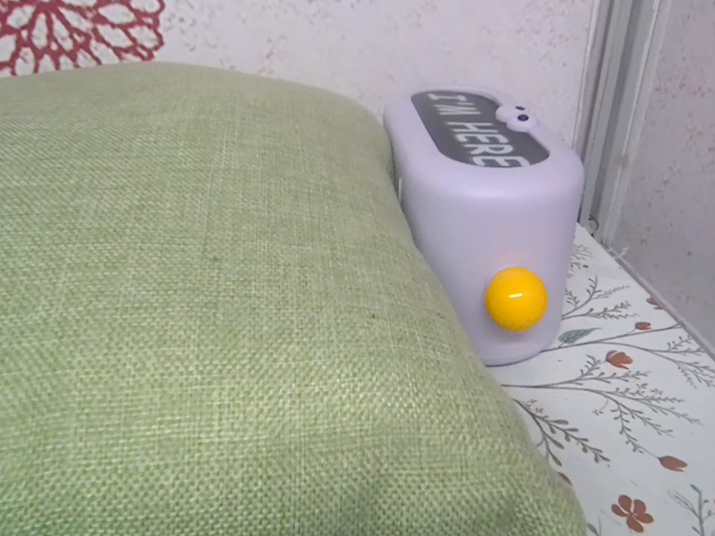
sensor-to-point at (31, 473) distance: 155 mm
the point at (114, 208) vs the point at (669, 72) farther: the point at (669, 72)
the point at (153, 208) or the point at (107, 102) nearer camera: the point at (153, 208)
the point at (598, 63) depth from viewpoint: 507 mm
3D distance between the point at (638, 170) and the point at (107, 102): 427 mm
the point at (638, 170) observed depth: 496 mm
